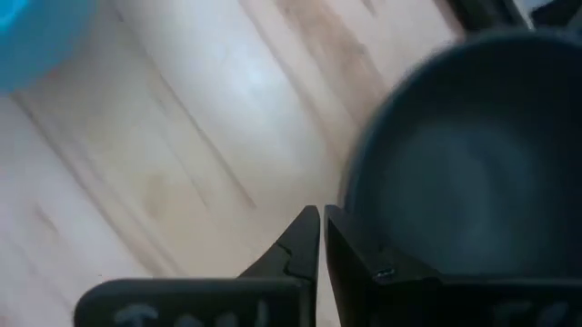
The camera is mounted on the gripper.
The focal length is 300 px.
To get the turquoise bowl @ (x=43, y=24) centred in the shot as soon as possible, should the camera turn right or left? left
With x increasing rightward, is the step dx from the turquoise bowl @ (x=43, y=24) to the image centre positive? yes
